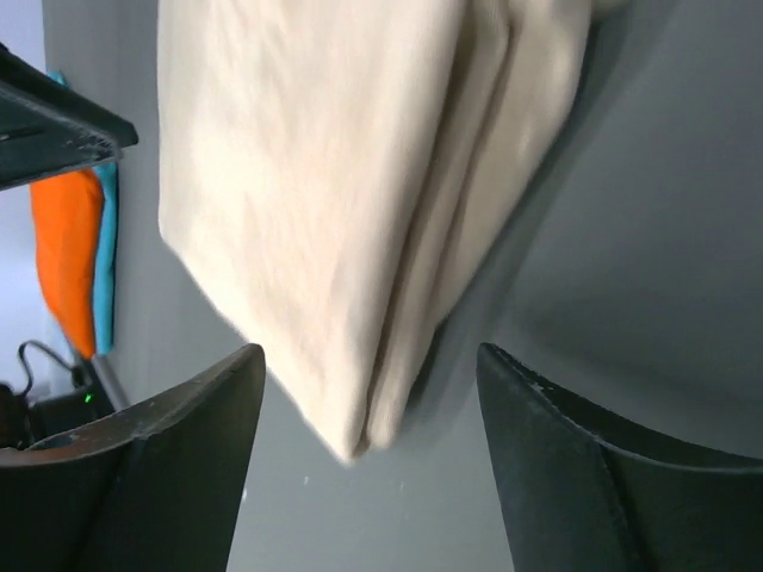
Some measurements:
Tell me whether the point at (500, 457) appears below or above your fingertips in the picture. In the picture, the point at (500, 457) is below the fingertips.
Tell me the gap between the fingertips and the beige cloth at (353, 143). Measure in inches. Something like 2.7in.
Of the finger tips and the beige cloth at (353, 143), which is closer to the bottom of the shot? The finger tips are nearer the bottom of the shot than the beige cloth at (353, 143).
